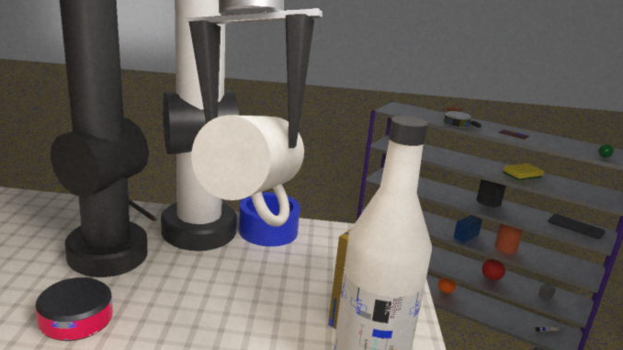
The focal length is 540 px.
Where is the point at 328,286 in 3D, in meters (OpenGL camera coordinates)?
(0.023, -0.155, -0.754)

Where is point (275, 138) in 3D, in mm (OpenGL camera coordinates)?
(-32, 32, -474)

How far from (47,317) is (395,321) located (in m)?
0.38

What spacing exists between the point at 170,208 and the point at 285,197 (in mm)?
368

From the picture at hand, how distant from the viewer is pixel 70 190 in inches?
26.90

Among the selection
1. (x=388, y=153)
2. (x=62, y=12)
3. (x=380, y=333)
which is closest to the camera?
(x=388, y=153)

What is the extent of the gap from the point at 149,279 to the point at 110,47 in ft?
1.02

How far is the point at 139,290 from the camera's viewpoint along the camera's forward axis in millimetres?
700

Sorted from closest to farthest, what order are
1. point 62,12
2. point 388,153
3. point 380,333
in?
point 388,153, point 380,333, point 62,12

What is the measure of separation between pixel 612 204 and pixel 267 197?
126.3 centimetres

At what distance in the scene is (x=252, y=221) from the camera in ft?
2.71

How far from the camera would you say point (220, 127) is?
1.503ft

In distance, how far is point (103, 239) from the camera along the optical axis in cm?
71.7

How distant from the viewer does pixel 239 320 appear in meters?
0.67

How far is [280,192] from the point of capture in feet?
1.77

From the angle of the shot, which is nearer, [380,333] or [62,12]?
[380,333]

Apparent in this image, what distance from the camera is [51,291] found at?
623 millimetres

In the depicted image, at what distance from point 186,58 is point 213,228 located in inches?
9.95

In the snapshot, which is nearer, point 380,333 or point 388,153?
point 388,153

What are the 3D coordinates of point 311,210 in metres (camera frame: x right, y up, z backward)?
(0.000, -0.180, -2.712)

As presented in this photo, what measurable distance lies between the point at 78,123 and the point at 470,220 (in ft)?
5.20

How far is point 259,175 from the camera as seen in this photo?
0.45 metres
